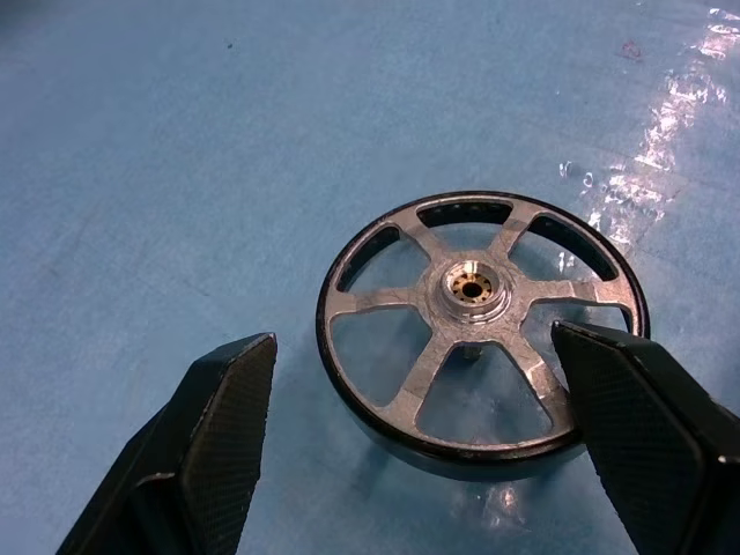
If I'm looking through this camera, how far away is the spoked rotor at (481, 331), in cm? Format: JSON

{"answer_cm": 10.2}

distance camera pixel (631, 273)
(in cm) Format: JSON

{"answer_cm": 10.6}

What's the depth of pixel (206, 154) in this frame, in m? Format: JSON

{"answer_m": 0.178}

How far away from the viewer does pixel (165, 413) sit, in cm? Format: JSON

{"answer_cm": 7.0}

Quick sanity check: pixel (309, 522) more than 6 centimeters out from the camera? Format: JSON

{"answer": true}

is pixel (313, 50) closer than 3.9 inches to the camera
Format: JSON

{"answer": false}

